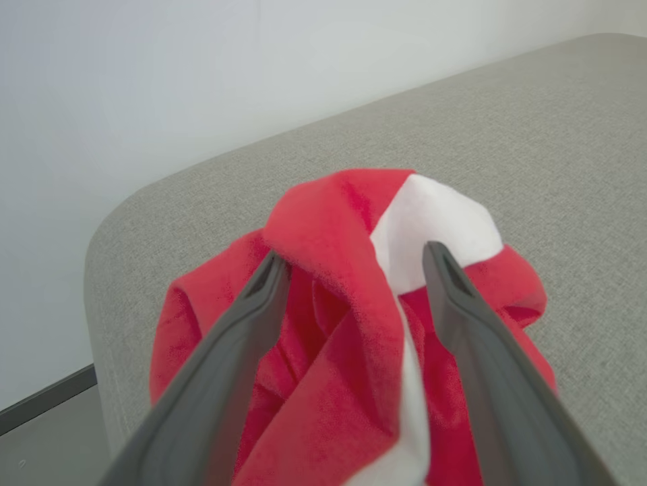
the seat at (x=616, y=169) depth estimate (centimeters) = 27
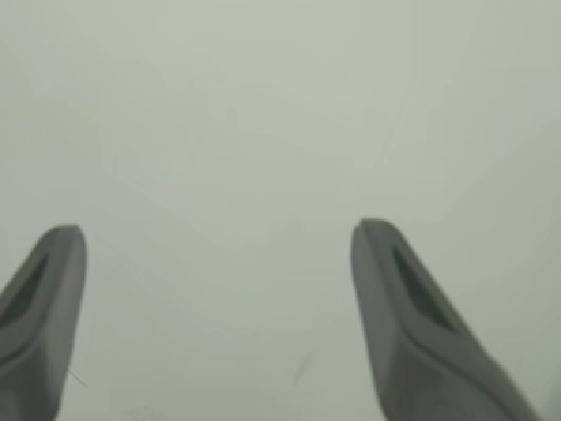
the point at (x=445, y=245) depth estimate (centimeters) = 56
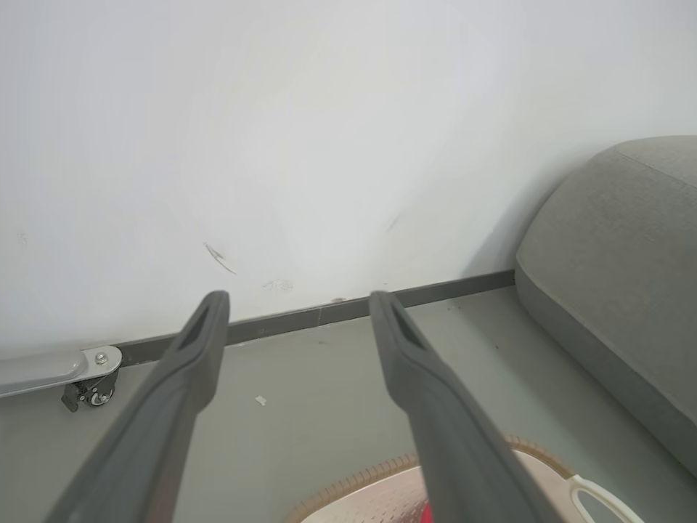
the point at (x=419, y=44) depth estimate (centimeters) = 39
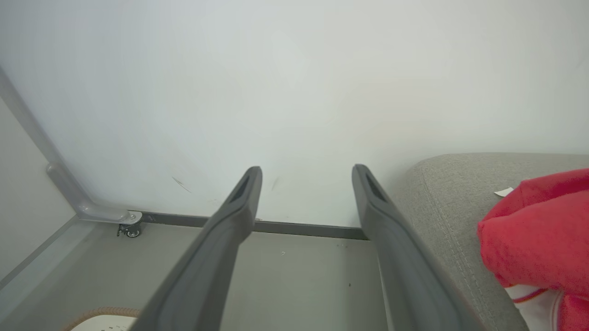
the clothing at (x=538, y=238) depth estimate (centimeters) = 14
